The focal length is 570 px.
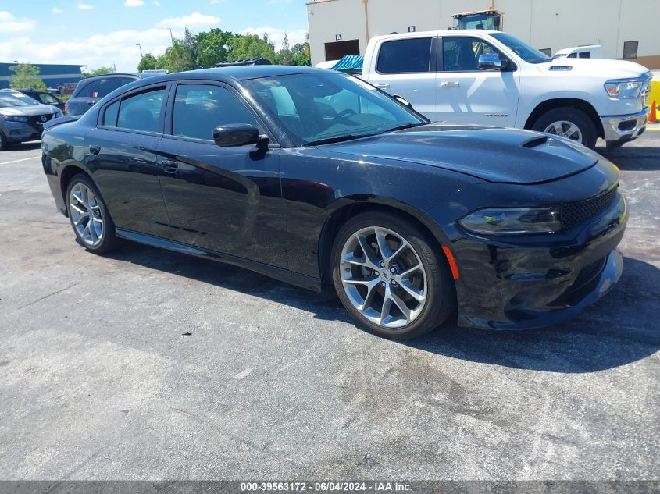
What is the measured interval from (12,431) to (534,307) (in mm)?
2687

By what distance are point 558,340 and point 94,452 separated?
2469mm

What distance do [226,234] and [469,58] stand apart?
5.55 metres

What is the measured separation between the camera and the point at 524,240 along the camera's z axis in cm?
283

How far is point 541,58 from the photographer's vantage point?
26.8 ft

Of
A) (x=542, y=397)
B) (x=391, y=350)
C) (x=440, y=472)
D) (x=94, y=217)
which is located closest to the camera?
(x=440, y=472)

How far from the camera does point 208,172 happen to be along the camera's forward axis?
4.02 m

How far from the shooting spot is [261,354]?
3369 mm

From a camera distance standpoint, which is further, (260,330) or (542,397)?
(260,330)

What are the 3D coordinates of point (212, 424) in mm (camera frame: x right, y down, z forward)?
(-564, 851, 2740)

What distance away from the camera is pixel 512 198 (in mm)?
2846

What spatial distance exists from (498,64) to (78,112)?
33.0ft

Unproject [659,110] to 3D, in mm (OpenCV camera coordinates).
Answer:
(6679, -2770, 11617)

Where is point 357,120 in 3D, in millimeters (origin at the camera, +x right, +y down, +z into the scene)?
(196, -908, 4113)

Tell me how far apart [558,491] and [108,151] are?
421 centimetres

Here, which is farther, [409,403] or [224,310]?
[224,310]

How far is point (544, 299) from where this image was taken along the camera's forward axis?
291 cm

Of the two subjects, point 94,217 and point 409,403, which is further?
point 94,217

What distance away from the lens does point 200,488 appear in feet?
7.62

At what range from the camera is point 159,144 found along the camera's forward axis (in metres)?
4.40

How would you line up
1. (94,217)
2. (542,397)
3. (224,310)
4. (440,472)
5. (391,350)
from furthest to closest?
(94,217) > (224,310) > (391,350) > (542,397) > (440,472)

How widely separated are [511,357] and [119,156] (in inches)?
136

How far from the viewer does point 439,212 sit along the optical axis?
296cm
